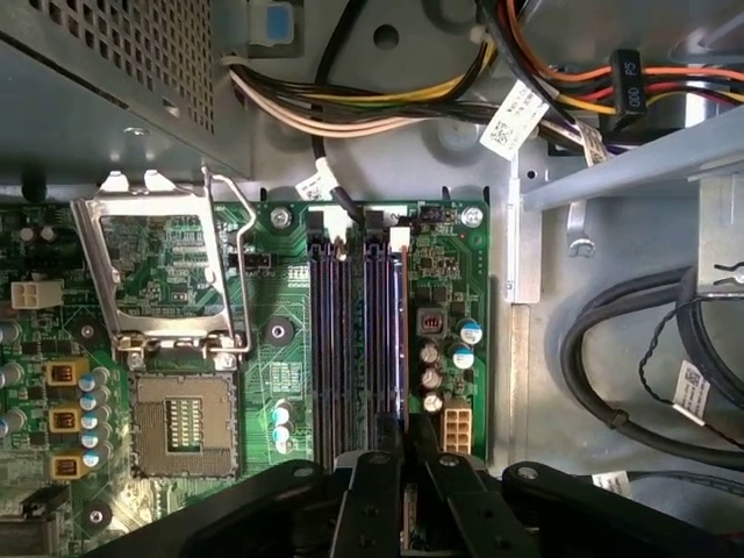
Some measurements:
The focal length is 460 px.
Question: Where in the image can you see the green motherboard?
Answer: (280,337)

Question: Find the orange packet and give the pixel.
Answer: Not found.

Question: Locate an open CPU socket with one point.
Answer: (180,424)

